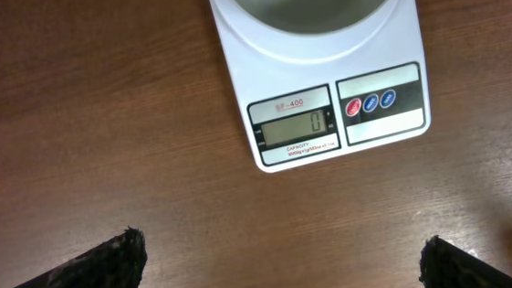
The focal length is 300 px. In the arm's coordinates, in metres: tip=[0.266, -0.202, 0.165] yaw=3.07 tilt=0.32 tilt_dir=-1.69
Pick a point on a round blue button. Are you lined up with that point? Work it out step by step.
Round blue button: at (389, 96)
Spot straight below the gripper: (284, 161)
Gap right in the image ≈ 0.084 m
Gap up in the image ≈ 0.056 m
Image right, in the arm's axes = (cos(yaw), sin(yaw)) = (cos(3.07), sin(3.07)) = (-0.997, 0.072)
Image up, in the arm's axes = (-sin(yaw), cos(yaw)) = (-0.072, -0.997)
Move = gap right × image right + gap up × image up = 0.084 × (-0.997, 0.072) + 0.056 × (-0.072, -0.997) = (-0.088, -0.050) m
New position = tip + move = (0.266, -0.202) + (-0.088, -0.050) = (0.178, -0.252) m
Distance to move = √((-0.088)² + (-0.050)²) = 0.101 m
Lined up (within 0.02 m)? 0.101 ≥ 0.02, so no
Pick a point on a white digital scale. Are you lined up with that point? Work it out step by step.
White digital scale: at (323, 95)
Spot straight below the gripper: (284, 161)
Gap right in the image ≈ 0.030 m
Gap up in the image ≈ 0.056 m
Image right, in the arm's axes = (cos(yaw), sin(yaw)) = (cos(3.07), sin(3.07)) = (-0.997, 0.072)
Image up, in the arm's axes = (-sin(yaw), cos(yaw)) = (-0.072, -0.997)
Move = gap right × image right + gap up × image up = 0.030 × (-0.997, 0.072) + 0.056 × (-0.072, -0.997) = (-0.034, -0.054) m
New position = tip + move = (0.266, -0.202) + (-0.034, -0.054) = (0.232, -0.256) m
Distance to move = √((-0.034)² + (-0.054)²) = 0.064 m
Lined up (within 0.02 m)? 0.064 ≥ 0.02, so no
